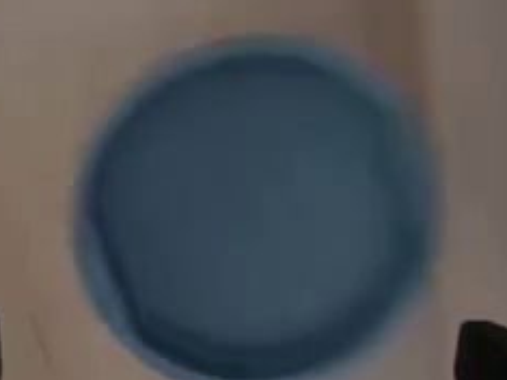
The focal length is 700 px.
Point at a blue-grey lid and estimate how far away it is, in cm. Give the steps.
Position in the image: (257, 212)
Opposite edges: (74, 215), (436, 215)
Apparent span = 436 - 74 = 362 px
True span: about 9.4 cm
Depth = focal length * true span / apparent span = 700 * 9.4 / 362 = 18.2 cm
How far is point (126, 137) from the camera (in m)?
0.177
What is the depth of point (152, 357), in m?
0.192
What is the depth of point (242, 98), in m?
0.174
